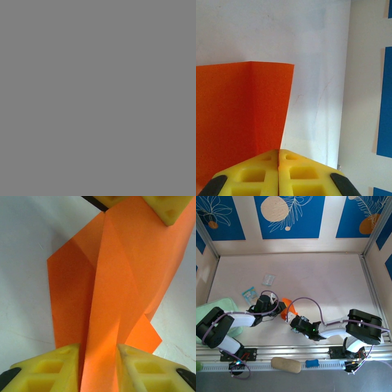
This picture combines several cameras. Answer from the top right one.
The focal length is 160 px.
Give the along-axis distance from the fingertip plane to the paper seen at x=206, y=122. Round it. About 3 cm along the axis.
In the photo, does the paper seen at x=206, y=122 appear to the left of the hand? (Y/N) Y.
